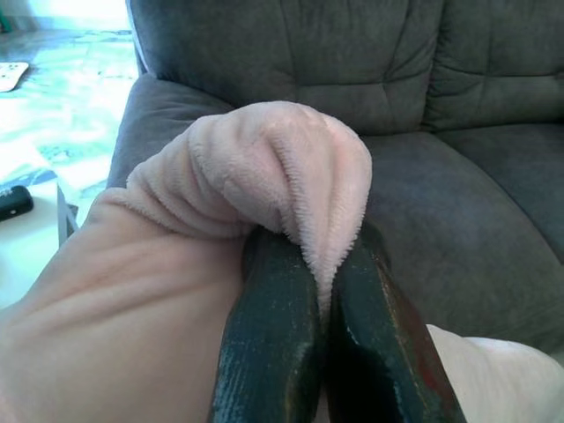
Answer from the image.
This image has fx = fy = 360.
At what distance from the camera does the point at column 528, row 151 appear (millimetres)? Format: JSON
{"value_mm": 826}
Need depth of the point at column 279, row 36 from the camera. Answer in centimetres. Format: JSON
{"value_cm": 68.6}
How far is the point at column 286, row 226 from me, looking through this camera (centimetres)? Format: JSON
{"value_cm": 7.0}
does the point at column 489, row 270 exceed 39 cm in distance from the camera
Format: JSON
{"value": true}
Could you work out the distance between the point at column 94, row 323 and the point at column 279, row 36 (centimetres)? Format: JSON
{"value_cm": 69.5}
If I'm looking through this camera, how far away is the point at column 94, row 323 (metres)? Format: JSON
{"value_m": 0.094}
